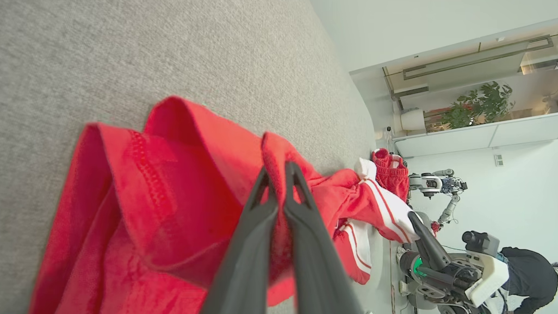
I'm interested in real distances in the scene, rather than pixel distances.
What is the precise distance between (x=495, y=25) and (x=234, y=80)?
34.01 inches

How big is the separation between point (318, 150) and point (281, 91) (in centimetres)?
9.0

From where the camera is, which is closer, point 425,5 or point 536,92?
point 425,5

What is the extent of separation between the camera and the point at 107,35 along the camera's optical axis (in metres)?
0.111

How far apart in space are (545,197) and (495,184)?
0.452 meters

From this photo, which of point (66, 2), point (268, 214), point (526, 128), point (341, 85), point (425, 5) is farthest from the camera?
point (526, 128)

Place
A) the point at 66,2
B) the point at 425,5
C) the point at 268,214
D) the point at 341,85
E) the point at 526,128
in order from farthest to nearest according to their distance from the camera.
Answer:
the point at 526,128 > the point at 425,5 > the point at 341,85 > the point at 66,2 > the point at 268,214

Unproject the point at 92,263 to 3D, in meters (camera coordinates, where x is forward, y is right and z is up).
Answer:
(0.101, -0.074, -0.043)

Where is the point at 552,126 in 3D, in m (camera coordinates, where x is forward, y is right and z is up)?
(2.604, 2.755, 0.307)

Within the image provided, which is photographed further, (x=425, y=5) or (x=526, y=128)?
(x=526, y=128)

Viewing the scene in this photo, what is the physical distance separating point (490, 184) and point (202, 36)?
12.081 feet

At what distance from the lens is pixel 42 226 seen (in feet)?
0.300

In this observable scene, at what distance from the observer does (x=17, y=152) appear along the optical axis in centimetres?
8.5

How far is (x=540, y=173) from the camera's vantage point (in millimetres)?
2752

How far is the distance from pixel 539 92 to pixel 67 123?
4.275 metres

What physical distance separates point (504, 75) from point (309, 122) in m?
4.000

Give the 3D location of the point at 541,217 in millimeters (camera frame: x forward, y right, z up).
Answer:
(2631, 2671, -614)

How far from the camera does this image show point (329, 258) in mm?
65

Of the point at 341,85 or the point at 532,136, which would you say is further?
the point at 532,136

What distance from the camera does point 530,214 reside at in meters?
2.676

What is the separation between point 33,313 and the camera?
8.8 centimetres

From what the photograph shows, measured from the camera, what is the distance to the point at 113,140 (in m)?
0.107

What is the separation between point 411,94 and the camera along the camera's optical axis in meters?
3.713
